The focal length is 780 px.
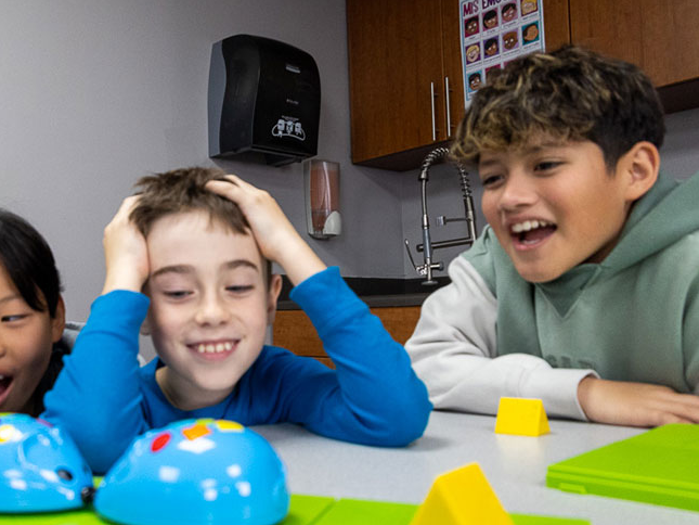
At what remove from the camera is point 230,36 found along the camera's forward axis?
8.43 ft

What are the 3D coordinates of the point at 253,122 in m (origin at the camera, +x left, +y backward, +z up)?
(0.33, -2.46, 0.45)

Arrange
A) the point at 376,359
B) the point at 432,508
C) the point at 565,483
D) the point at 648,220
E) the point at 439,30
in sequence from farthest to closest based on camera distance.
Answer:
the point at 439,30 → the point at 648,220 → the point at 376,359 → the point at 565,483 → the point at 432,508

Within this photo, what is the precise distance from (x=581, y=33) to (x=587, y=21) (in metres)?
0.03

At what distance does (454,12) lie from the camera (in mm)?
2629

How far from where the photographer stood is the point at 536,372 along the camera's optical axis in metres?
1.07

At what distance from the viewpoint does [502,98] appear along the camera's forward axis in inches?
50.2

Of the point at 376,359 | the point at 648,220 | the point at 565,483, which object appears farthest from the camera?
the point at 648,220

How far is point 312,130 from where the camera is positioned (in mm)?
2680

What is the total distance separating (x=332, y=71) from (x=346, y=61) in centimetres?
10

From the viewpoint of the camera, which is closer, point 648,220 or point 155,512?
point 155,512

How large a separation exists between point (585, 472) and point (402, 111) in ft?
7.57

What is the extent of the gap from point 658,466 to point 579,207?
655 mm

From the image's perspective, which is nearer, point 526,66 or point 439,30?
point 526,66

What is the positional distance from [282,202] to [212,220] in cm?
181

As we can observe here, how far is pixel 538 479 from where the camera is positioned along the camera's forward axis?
64 cm

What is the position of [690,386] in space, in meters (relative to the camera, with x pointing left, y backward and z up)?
(-0.43, -1.14, -0.16)

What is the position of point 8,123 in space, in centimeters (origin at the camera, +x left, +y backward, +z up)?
(94, -197, 38)

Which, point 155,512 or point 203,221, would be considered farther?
point 203,221

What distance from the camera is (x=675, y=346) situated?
1.14 metres

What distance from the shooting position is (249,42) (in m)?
2.50

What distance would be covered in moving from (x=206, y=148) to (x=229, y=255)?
1765 mm

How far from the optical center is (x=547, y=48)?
7.87 ft
